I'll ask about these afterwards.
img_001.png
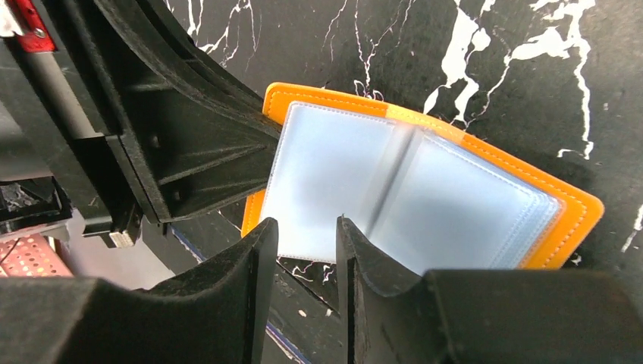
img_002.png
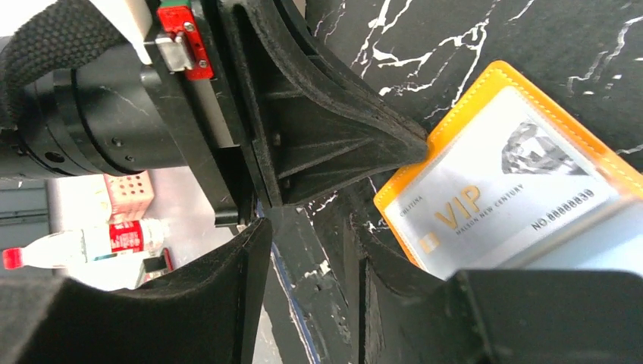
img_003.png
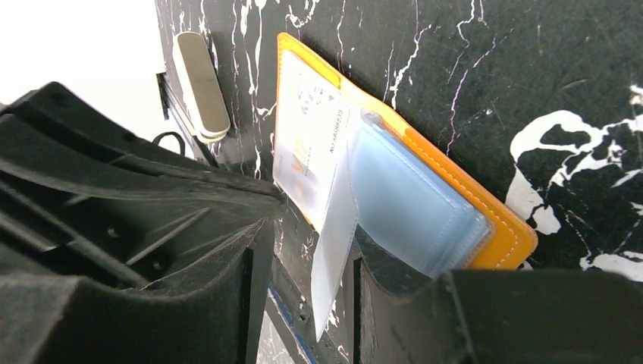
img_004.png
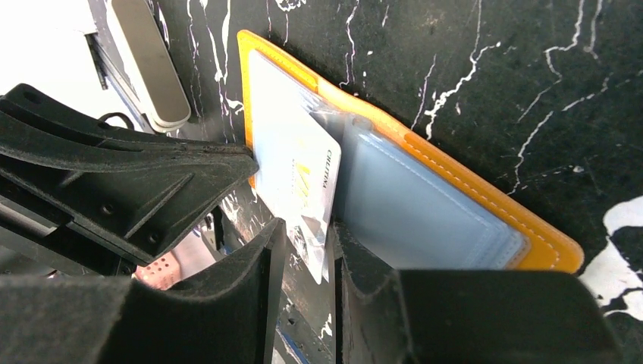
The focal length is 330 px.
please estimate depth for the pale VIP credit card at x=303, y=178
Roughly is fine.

0.15 metres

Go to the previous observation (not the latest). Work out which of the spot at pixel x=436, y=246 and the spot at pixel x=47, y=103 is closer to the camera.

the spot at pixel x=436, y=246

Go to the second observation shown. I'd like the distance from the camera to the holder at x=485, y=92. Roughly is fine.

0.15 metres

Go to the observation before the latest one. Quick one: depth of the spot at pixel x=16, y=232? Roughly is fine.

0.13 metres

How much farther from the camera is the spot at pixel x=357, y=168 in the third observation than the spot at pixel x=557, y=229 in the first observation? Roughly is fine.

0.03 metres

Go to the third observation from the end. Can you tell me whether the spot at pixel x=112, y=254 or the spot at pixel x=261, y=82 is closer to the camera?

the spot at pixel x=261, y=82

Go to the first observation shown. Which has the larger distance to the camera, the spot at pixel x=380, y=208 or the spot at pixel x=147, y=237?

the spot at pixel x=147, y=237

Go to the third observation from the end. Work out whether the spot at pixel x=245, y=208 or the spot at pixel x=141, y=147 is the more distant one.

the spot at pixel x=245, y=208

